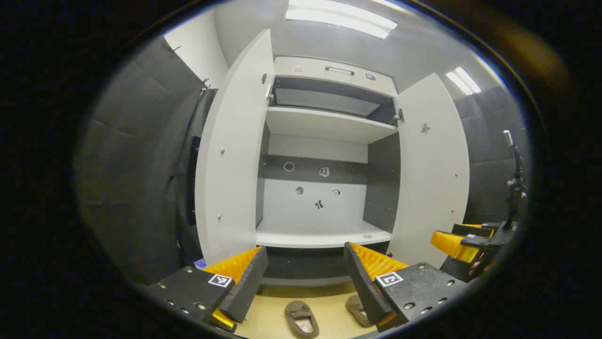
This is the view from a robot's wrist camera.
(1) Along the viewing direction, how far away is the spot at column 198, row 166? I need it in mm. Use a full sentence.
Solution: The camera's distance to the spot at column 198, row 166 comes out to 136 millimeters.
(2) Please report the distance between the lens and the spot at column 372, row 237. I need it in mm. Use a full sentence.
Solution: The spot at column 372, row 237 sits 434 millimeters from the camera.
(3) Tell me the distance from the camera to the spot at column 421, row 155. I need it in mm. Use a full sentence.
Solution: The depth of the spot at column 421, row 155 is 346 millimeters.
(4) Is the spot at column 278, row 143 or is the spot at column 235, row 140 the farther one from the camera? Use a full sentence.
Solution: For the spot at column 278, row 143 versus the spot at column 235, row 140, the deeper object is the spot at column 278, row 143.
